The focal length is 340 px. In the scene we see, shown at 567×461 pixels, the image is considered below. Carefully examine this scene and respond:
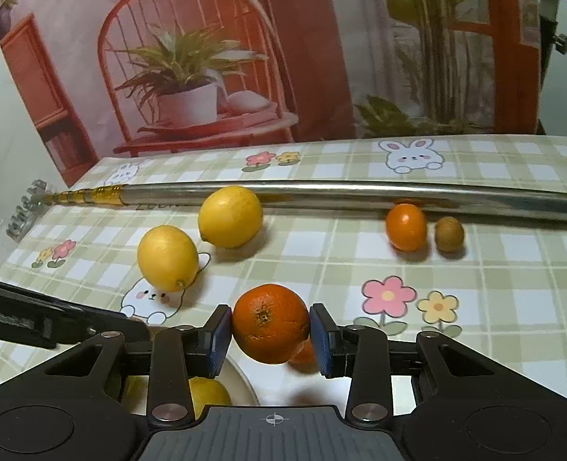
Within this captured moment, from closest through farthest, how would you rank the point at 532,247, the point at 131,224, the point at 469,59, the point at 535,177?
1. the point at 532,247
2. the point at 535,177
3. the point at 131,224
4. the point at 469,59

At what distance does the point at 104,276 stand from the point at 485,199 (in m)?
0.396

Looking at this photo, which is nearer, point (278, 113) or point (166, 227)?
point (166, 227)

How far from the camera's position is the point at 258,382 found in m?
0.216

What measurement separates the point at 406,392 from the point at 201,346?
146 mm

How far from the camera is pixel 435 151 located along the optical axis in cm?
38.5

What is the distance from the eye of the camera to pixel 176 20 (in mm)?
545

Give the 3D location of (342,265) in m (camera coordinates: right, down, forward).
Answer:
(0.050, 0.029, 0.282)

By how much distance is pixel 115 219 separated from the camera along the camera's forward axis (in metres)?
0.430

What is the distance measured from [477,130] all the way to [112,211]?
2.164 ft

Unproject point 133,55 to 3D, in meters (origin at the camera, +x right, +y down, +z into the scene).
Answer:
(-0.316, -0.374, 0.604)

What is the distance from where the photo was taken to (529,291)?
0.209 m

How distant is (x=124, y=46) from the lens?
0.590 m

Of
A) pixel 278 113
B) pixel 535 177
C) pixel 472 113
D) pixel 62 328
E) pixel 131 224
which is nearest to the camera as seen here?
pixel 62 328

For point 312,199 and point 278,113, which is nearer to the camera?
point 312,199

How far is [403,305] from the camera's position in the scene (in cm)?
23.7

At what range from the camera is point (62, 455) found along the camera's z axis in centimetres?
3.7

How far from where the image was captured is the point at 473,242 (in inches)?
10.30

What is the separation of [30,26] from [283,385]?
3.069ft

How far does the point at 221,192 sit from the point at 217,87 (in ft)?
1.376

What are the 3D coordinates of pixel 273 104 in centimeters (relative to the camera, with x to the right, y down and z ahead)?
(-2.0, -25.2, 65.1)

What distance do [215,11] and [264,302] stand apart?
0.599 meters
